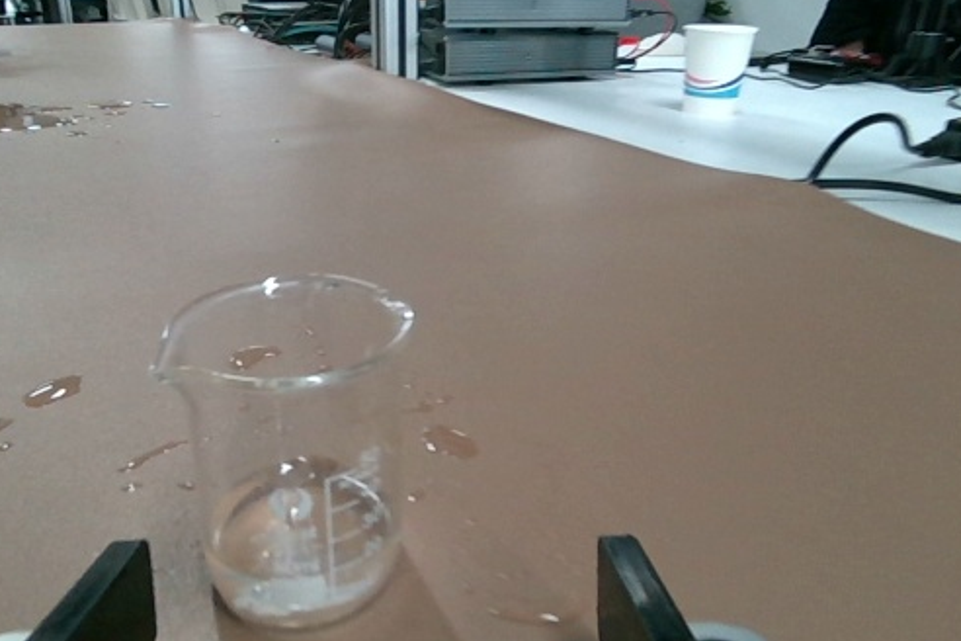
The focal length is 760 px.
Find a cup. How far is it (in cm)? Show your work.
Position in the image: (288, 448)
Edge pixels: (265, 625), (288, 276)
Apparent span = sqrt((288 - 265)^2 + (625 - 276)^2) = 350 px
Real span: about 7.7 cm
Depth = focal length * real span / apparent span = 760 * 7.7 / 350 = 16.7 cm
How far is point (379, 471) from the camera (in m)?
0.172
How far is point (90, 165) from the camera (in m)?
0.517
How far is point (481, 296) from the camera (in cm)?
31.9
